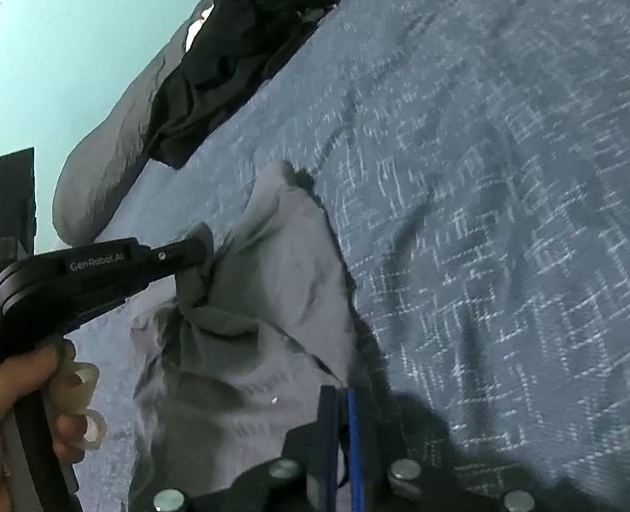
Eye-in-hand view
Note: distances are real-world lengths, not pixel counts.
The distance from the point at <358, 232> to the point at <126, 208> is 87.3cm.
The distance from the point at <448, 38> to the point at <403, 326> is 20.2cm.
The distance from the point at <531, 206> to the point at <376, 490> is 10.9cm.
